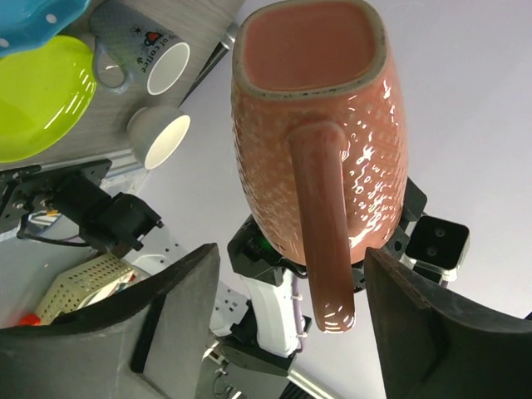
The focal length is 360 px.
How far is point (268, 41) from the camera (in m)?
0.119
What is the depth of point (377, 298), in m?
0.104
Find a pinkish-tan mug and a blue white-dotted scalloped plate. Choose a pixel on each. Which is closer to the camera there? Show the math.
Pinkish-tan mug: pixel (318, 116), depth ≈ 11.1 cm
Blue white-dotted scalloped plate: pixel (8, 27), depth ≈ 28.9 cm
Compare the depths: 11.1 < 28.9
Closer: pinkish-tan mug
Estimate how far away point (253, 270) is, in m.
0.381
